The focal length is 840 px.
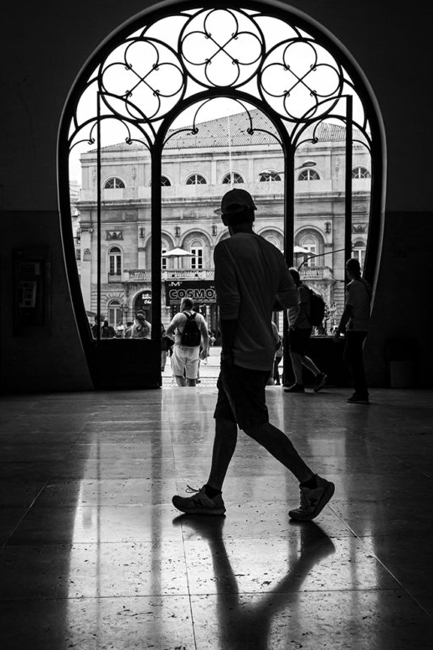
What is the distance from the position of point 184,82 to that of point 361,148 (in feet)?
7.73

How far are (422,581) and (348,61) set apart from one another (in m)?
8.77

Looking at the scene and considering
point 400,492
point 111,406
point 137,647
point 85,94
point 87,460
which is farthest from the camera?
point 85,94

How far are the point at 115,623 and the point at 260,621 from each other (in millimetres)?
426

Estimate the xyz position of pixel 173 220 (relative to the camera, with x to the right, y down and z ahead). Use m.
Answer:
(-0.55, -1.35, 10.90)

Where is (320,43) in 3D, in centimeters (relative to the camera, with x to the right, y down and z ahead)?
(130, -351, 1052)

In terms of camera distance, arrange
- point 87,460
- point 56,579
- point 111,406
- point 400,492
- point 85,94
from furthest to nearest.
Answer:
point 85,94, point 111,406, point 87,460, point 400,492, point 56,579

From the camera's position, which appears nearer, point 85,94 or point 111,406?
point 111,406

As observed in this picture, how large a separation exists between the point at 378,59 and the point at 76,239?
4323 mm

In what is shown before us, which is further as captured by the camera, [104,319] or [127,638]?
[104,319]

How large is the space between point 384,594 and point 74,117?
8646mm

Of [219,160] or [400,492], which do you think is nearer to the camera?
[400,492]

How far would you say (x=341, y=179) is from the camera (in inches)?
417

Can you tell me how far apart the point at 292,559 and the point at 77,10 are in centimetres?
870

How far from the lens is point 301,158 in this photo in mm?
10658

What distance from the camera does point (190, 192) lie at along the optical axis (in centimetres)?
1095

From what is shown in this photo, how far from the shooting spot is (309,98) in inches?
415

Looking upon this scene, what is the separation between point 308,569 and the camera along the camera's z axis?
2.98 m

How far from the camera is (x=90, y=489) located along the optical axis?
14.3 ft

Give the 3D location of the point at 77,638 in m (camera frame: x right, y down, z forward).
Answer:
(-0.39, 0.87, 2.33)

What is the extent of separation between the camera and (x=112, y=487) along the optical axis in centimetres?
439

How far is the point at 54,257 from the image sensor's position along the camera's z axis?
33.4 feet

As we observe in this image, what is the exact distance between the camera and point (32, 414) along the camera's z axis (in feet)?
25.4
